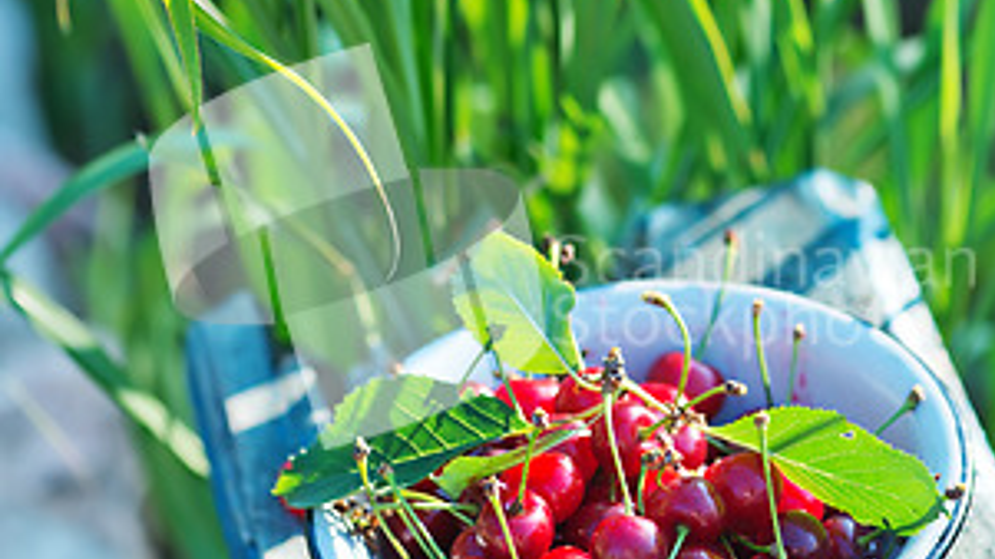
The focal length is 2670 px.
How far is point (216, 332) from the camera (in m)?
0.874
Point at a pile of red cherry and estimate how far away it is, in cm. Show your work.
Location: (619, 537)
Edge pixels: (375, 537), (877, 530)
Size in pixels = √((877 - 375)² + (537 - 530)²) = 502 px
Actual size ≈ 12.3 cm
Depth = focal length × actual size / size in pixels = 2670 × 12.3 / 502 = 65.4 cm
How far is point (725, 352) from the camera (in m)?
0.742
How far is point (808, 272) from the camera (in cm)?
82.8
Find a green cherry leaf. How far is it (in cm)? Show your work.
Location: (391, 444)
Edge pixels: (272, 491), (510, 405)
Size in pixels = √((510 - 272)² + (491 - 405)²) = 253 px
Actual size ≈ 6.3 cm
Depth = focal length × actual size / size in pixels = 2670 × 6.3 / 253 = 66.5 cm
